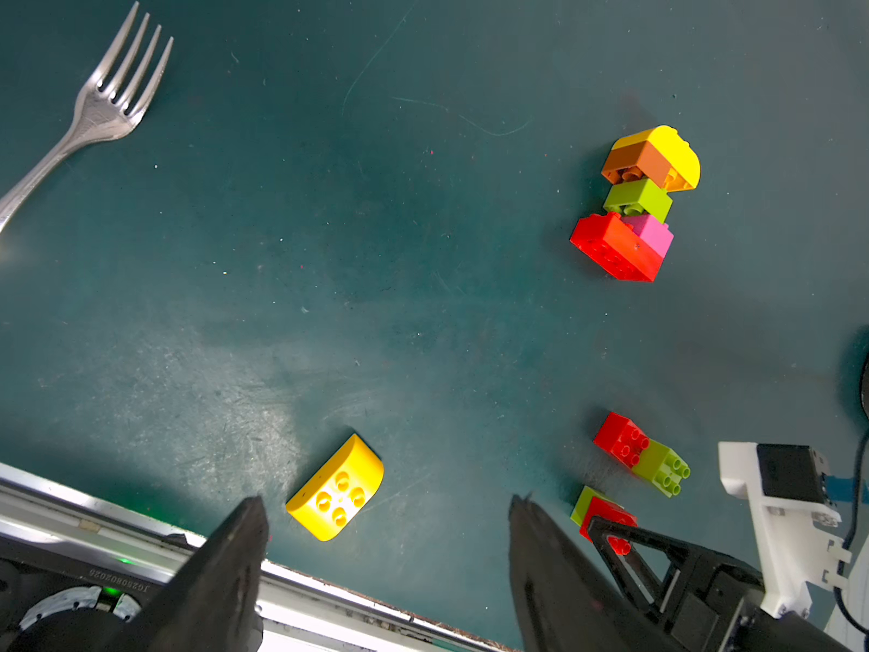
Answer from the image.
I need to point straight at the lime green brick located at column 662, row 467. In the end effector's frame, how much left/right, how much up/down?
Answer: You'd move 22.3 cm right and 15.1 cm down.
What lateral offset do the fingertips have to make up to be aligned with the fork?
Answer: Estimate: 14.5 cm left.
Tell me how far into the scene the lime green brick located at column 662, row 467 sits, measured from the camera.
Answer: Roughly 29.9 cm from the viewpoint.
